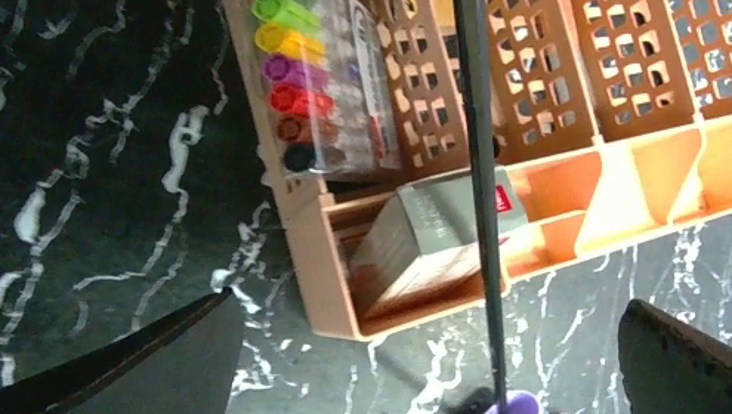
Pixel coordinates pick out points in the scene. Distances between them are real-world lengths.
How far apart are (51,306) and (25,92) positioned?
11.1cm

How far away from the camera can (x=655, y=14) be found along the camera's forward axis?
0.385 metres

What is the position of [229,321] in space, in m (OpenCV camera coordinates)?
(-0.030, 0.026, 0.148)

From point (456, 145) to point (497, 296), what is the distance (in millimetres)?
96

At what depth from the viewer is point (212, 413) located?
0.444 ft

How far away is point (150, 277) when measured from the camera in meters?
0.352

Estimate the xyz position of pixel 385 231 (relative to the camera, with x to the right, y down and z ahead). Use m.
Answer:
(0.009, 0.011, 0.288)

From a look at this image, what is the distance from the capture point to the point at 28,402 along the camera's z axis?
0.285ft

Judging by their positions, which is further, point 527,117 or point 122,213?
point 527,117

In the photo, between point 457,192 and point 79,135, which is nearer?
point 457,192

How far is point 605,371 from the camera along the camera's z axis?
42.5 cm

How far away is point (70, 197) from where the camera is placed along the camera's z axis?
1.139ft

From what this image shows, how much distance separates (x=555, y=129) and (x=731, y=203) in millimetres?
174

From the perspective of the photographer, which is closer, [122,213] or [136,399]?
[136,399]

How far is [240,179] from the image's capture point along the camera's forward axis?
37.4cm

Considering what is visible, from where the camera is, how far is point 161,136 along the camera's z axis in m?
0.365

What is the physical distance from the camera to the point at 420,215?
0.263m

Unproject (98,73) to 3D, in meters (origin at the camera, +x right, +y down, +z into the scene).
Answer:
(-0.142, -0.071, 0.361)

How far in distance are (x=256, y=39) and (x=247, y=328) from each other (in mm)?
168

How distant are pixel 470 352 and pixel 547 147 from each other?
13.7 cm

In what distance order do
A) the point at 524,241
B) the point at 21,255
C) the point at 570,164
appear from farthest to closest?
the point at 524,241, the point at 570,164, the point at 21,255

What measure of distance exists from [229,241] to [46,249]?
90 millimetres

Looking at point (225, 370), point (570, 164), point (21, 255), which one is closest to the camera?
point (225, 370)
